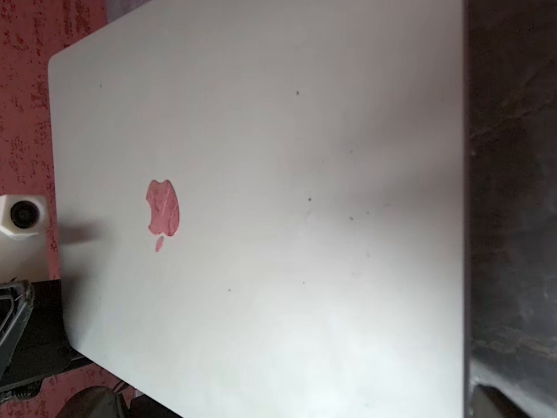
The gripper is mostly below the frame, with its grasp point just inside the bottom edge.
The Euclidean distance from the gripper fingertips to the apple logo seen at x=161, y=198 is 14.5 centimeters.
